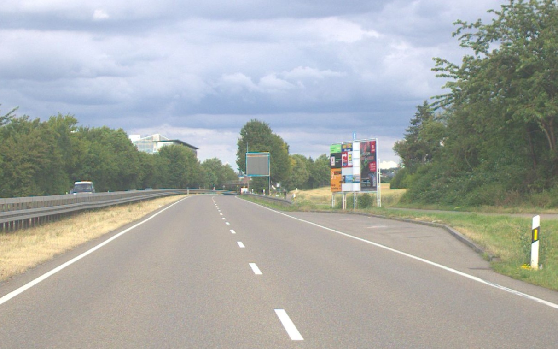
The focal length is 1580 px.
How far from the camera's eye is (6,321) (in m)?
17.7

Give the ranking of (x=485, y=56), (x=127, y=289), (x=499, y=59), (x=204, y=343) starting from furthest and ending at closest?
(x=485, y=56) → (x=499, y=59) → (x=127, y=289) → (x=204, y=343)

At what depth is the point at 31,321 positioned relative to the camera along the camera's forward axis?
17.7 metres

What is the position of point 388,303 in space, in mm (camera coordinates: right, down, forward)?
(1449, 1689, 20867)

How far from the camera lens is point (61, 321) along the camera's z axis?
17837 millimetres

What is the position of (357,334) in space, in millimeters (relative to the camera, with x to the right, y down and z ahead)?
(835, 1675, 16635)

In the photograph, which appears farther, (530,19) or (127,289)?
(530,19)

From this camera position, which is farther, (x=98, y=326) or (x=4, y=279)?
(x=4, y=279)

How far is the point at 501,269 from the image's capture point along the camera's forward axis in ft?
94.8

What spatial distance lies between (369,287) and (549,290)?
8.92 ft

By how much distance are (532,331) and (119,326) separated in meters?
4.46

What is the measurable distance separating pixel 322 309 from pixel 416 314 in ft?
4.30

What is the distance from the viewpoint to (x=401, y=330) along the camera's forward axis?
16.9 meters

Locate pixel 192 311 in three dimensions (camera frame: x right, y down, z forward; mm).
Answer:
(-1062, 1675, 19390)

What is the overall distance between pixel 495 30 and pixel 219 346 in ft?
190

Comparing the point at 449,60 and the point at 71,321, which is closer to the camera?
the point at 71,321

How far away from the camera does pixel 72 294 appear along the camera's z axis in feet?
71.9

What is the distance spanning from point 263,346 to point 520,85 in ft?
183

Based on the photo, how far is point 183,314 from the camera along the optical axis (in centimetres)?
1880

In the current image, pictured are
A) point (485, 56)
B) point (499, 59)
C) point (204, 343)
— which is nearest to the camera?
point (204, 343)

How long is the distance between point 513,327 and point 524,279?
8596mm

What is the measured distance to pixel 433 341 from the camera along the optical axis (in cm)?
1584

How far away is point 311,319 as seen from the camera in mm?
18327
